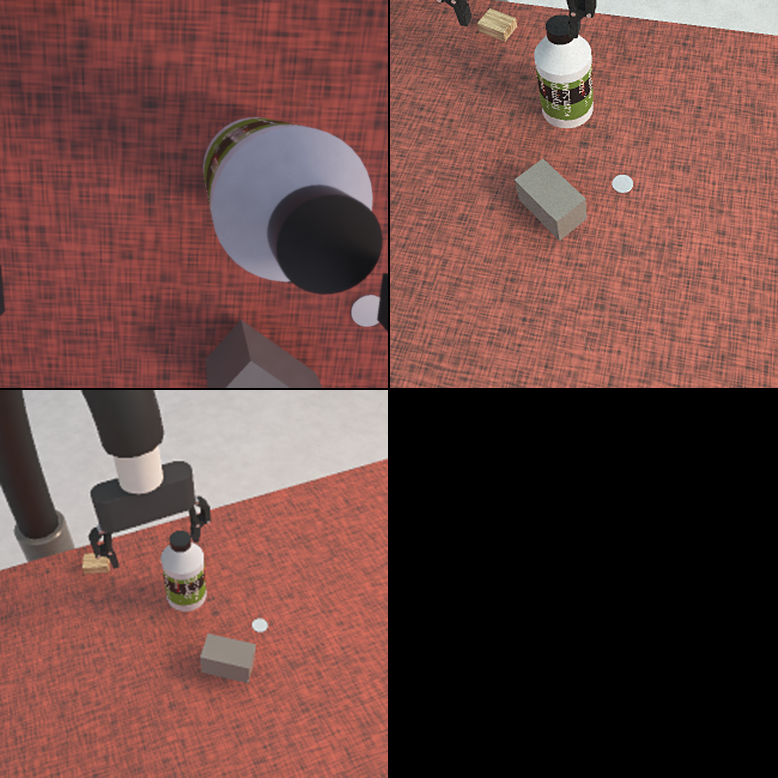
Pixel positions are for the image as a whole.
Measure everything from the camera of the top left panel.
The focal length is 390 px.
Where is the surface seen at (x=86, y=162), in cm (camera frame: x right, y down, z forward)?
(-6.6, -1.9, 23.7)

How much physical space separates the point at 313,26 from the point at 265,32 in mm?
27

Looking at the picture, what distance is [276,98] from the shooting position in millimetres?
230

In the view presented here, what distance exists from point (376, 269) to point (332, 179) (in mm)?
161

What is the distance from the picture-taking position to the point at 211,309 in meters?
0.261

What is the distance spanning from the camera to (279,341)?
268mm

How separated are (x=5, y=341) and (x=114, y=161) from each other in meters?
0.150

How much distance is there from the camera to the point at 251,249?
13.7 centimetres

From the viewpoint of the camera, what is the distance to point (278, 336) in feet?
0.875

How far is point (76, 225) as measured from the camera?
24.6 cm

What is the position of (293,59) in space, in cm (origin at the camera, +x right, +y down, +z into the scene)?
(5.8, -7.8, 22.5)

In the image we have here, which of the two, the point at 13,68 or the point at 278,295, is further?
the point at 278,295

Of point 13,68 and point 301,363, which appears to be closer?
point 13,68

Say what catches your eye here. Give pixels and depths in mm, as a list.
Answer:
- coin [365,310]: 260 mm
- bottle [292,204]: 111 mm

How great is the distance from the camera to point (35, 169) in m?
0.238

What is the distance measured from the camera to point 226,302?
260mm

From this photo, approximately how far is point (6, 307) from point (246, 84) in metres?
0.214
